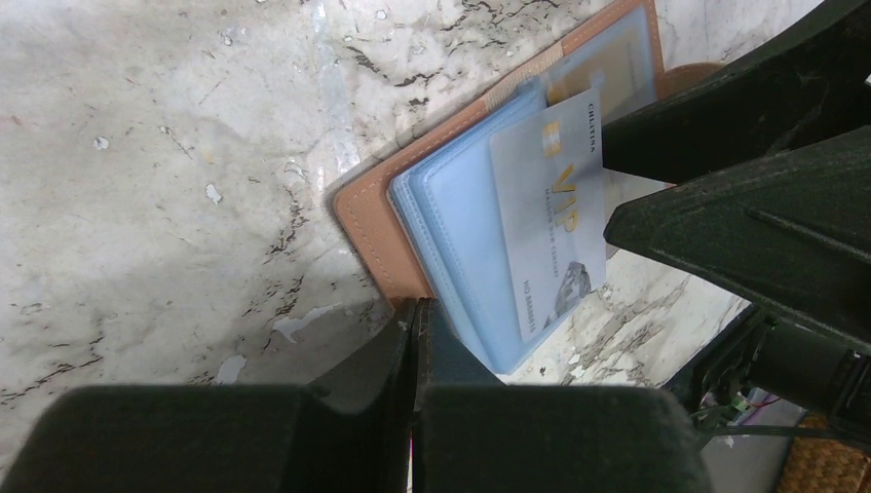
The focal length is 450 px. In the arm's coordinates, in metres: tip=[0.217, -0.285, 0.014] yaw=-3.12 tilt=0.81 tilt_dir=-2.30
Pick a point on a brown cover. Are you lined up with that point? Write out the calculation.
Brown cover: at (364, 211)
Going straight down, the gripper lands at: (408, 301)
Gap right in the picture ≈ -0.017 m
Gap up in the picture ≈ 0.034 m
Picture right, in the arm's axes = (cos(yaw), sin(yaw)) = (cos(-3.12), sin(-3.12)) = (-1.000, -0.022)
Picture up, in the arm's axes = (-sin(yaw), cos(yaw)) = (0.022, -1.000)
Move = gap right * picture right + gap up * picture up = -0.017 * (-1.000, -0.022) + 0.034 * (0.022, -1.000) = (0.018, -0.034) m
Target = tip + move = (0.217, -0.285) + (0.018, -0.034) = (0.235, -0.319) m
Distance to move = sqrt(0.018^2 + (-0.034)^2) = 0.038 m
Lined up (within 0.02 m)? 0.038 >= 0.02, so no
